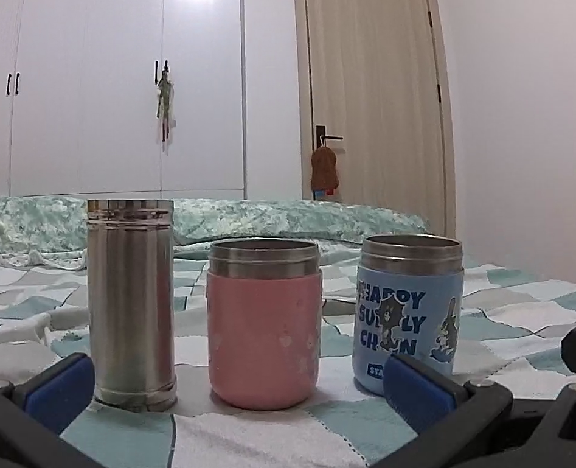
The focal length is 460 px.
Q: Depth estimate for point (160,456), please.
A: From where the picture was taken, point (160,456) is about 0.21 meters away.
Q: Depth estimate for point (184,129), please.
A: From where the picture was taken, point (184,129) is about 2.28 meters away.
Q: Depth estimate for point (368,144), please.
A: From where the picture was taken, point (368,144) is about 2.47 meters away.
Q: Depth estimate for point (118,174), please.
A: From where the picture was taken, point (118,174) is about 2.23 meters away.
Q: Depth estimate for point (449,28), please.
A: From where the picture was taken, point (449,28) is about 2.50 meters away.
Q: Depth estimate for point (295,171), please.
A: From where the picture was taken, point (295,171) is about 2.40 meters away.
